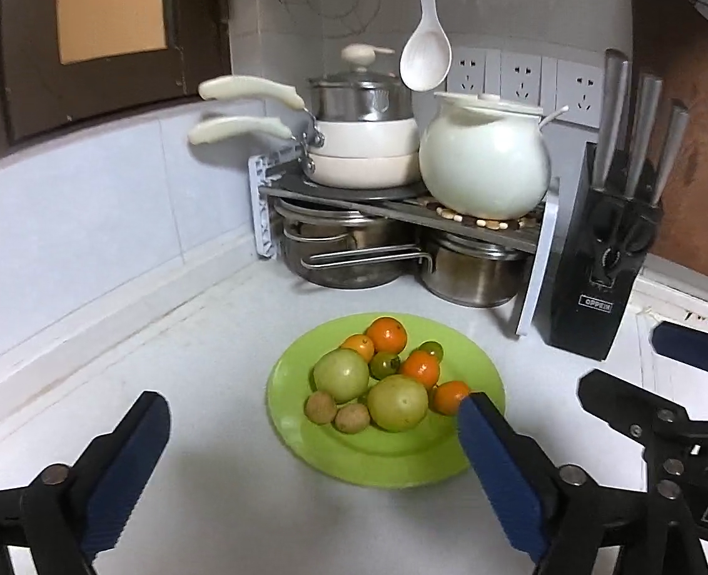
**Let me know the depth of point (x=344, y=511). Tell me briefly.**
From the viewpoint of this photo, point (x=344, y=511) is 256 millimeters away.

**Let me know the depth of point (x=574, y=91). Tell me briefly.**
From the viewpoint of this photo, point (x=574, y=91) is 427 millimeters away.

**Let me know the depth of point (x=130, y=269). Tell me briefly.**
From the viewpoint of this photo, point (x=130, y=269) is 417 millimeters away.

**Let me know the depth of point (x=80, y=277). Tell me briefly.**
From the viewpoint of this photo, point (x=80, y=277) is 357 millimeters away.

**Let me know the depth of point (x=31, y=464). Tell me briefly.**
From the viewpoint of this photo, point (x=31, y=464) is 242 millimeters away.

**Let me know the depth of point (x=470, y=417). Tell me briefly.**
From the viewpoint of this photo, point (x=470, y=417) is 105 millimeters away.

